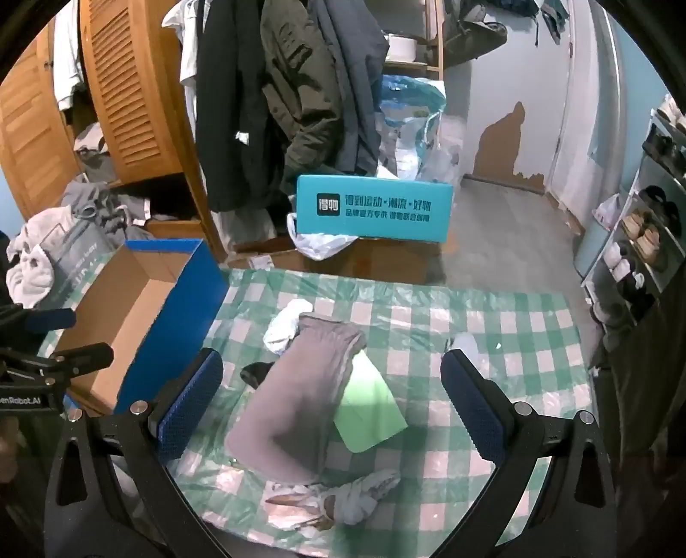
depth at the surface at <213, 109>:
20 inches.
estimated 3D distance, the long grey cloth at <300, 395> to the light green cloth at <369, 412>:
4 inches.
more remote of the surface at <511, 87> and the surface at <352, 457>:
The surface at <511, 87>.
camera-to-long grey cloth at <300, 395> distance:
10 inches.
